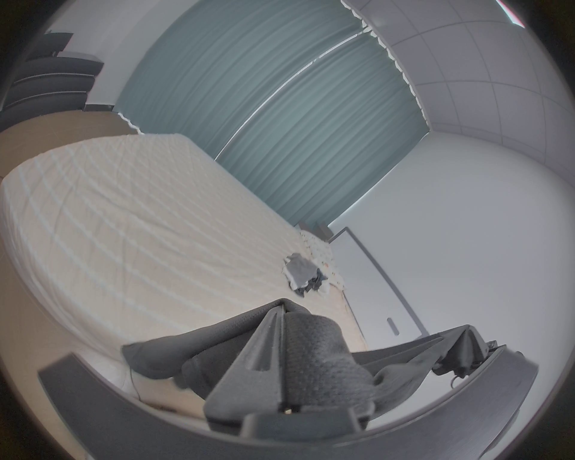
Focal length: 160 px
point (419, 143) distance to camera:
5.5 feet
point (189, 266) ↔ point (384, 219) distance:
5.9 feet
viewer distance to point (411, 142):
5.5 feet
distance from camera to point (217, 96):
4.0 feet
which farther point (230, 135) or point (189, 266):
Point (230, 135)
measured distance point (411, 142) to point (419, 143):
0.6 feet
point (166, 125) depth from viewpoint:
4.1 feet
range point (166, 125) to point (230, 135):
2.6 feet
